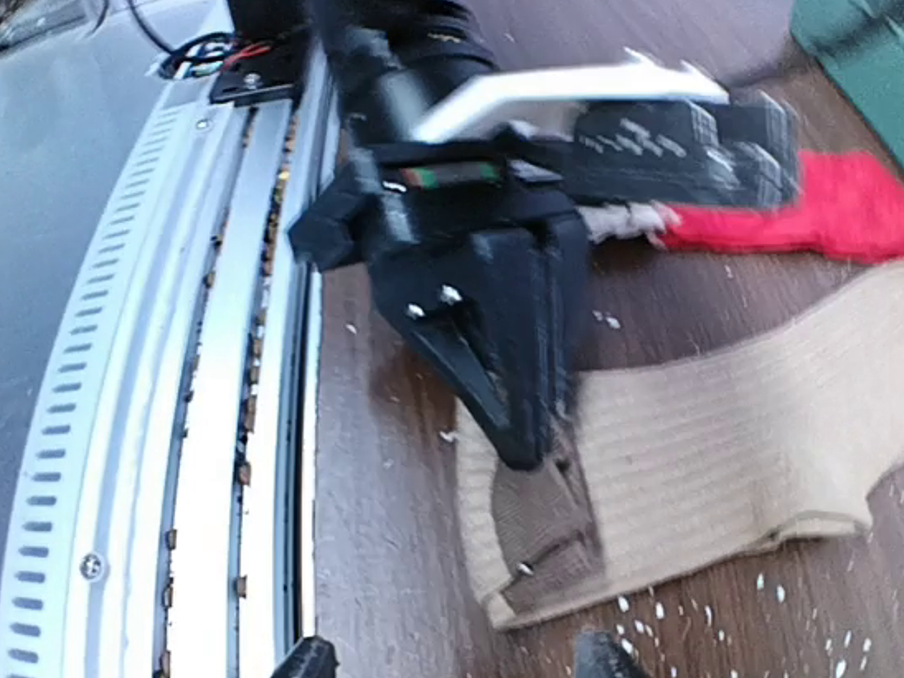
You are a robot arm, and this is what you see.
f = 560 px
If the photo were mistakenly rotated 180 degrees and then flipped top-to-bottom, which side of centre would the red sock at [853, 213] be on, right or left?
left
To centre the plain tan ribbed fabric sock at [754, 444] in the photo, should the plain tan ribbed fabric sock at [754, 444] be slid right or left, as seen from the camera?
left
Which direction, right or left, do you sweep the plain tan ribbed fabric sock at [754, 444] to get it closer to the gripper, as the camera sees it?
left
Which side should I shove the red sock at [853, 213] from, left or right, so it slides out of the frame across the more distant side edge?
right
